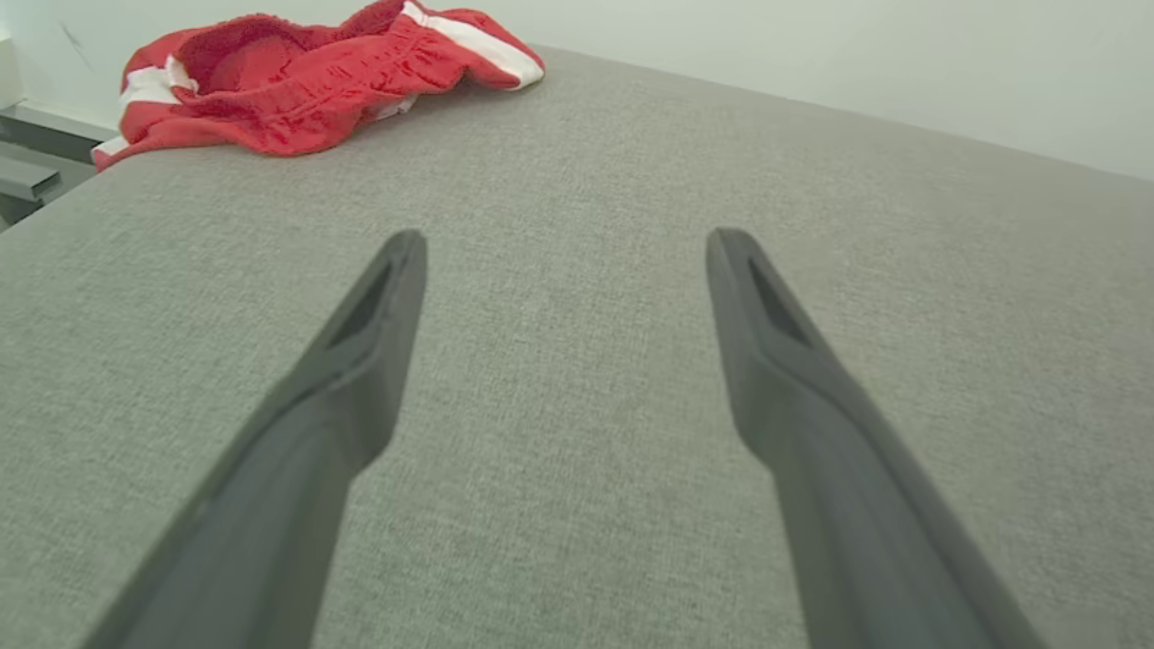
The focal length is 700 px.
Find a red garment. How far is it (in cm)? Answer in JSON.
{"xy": [277, 100], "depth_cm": 34.9}
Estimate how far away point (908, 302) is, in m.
0.30
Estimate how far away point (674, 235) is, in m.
0.32
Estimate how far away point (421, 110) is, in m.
0.41
